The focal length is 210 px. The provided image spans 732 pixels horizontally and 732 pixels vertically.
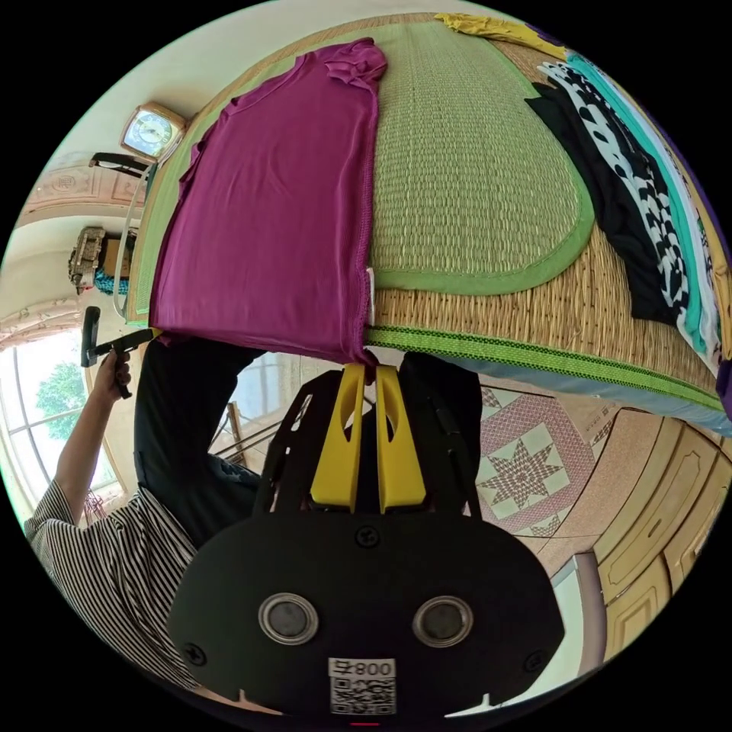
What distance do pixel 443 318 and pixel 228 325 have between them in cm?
23.4

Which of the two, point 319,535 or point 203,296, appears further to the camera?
point 203,296

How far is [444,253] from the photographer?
0.121 metres

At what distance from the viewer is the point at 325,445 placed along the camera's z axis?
0.243 ft

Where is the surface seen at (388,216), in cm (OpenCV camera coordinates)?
(1.4, -11.1, 13.1)

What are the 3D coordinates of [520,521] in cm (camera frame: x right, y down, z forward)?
(63.4, 62.9, 62.8)

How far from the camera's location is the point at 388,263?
136 millimetres

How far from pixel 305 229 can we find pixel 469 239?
0.134 metres

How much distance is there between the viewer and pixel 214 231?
0.727ft

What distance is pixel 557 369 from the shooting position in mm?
105

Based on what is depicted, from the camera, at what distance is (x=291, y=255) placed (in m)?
0.168

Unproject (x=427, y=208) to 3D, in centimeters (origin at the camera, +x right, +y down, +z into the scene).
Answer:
(4.0, -11.2, 12.0)

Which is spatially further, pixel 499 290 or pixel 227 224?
pixel 227 224

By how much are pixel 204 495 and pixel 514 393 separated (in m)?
0.815

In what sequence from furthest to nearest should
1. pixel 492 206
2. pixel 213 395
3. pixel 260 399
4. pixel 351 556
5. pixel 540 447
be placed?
pixel 260 399 > pixel 540 447 > pixel 213 395 > pixel 492 206 > pixel 351 556

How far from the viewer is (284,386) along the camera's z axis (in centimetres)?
102.8

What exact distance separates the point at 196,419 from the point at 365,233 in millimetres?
457

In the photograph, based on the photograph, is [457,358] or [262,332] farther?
[262,332]

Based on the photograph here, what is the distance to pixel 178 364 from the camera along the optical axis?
33.8 cm

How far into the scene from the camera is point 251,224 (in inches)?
7.36

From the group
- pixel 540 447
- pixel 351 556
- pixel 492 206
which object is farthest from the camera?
pixel 540 447

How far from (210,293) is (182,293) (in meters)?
0.123
